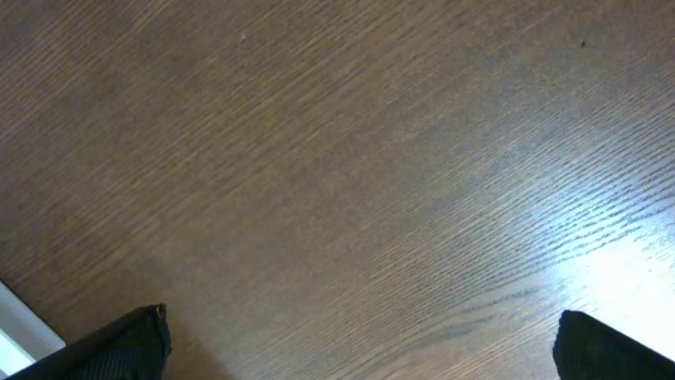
Query: Need depth of the surface at (52, 308) from the camera. Roughly is fine.
Result: 28 centimetres
Query: I want to know how far the surface at (168, 274) is from the camera. Roughly is fine.
Result: 27 centimetres
Query: Taking 20 centimetres as the threshold, is the surface at (14, 313) beyond it from the camera? True or false?
Result: True
Query: The surface at (161, 332) or the surface at (596, 52), farther from camera?
Result: The surface at (596, 52)
Query: What's the camera depth reading for the surface at (529, 50)? Roughly is fine.
Result: 22 centimetres
Query: How far away from the viewer does the surface at (335, 330) sit? Roughly is fine.
Result: 27 centimetres
